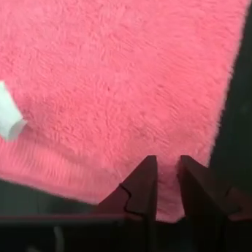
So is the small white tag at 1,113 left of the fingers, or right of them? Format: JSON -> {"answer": "left"}
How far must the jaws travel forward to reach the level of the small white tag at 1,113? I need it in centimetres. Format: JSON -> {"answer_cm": 1.4}
